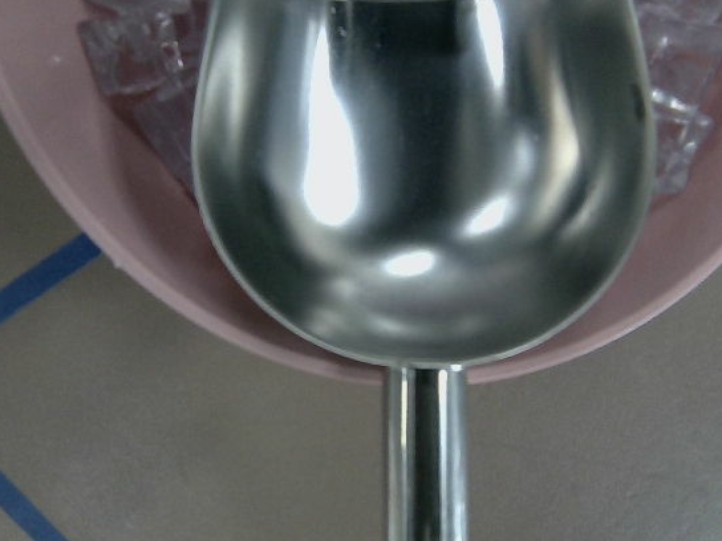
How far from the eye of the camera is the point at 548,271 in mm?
132

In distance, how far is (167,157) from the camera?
0.170 meters

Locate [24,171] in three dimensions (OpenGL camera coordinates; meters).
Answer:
(-0.118, 0.035, -0.217)

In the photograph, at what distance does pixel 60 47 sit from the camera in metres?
0.153

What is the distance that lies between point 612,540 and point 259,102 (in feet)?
0.836

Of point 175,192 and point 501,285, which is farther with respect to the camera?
point 175,192

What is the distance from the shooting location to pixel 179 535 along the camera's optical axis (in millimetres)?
253

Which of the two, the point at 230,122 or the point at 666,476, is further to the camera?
the point at 666,476

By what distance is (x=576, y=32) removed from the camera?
0.468ft

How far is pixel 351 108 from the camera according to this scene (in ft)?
0.456

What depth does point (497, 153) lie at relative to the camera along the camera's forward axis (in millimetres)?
136

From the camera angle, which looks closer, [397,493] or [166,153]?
[397,493]

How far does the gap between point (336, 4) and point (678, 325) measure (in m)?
0.203

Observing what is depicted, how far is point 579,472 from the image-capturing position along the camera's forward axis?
26.9cm

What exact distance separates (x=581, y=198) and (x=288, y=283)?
2.64 inches

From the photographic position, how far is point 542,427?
0.861ft

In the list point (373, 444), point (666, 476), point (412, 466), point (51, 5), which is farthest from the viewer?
point (666, 476)

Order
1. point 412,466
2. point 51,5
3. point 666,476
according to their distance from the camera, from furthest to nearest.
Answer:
point 666,476, point 51,5, point 412,466

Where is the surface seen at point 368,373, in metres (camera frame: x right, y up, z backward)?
(0.002, -0.023, -0.139)

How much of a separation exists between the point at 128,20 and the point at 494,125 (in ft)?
0.331

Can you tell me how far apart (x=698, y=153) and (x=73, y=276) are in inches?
8.26

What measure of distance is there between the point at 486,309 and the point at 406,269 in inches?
0.75

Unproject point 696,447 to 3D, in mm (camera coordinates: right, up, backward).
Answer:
(151, -80, -274)
